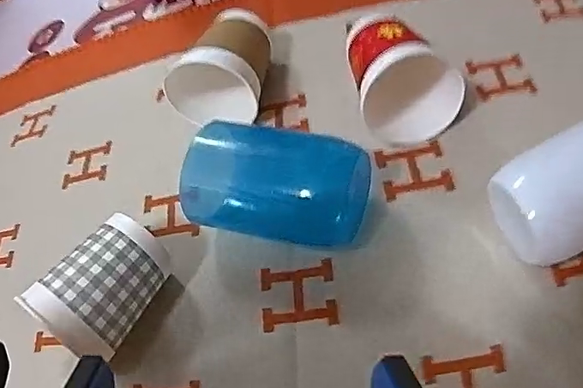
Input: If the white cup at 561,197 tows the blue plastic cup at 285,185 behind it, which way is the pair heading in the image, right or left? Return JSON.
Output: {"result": "right"}
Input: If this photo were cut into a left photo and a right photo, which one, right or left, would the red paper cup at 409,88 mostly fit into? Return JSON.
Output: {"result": "right"}
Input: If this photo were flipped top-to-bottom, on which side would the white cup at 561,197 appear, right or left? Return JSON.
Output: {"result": "right"}
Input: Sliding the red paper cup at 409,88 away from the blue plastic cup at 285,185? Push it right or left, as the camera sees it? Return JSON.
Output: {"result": "right"}
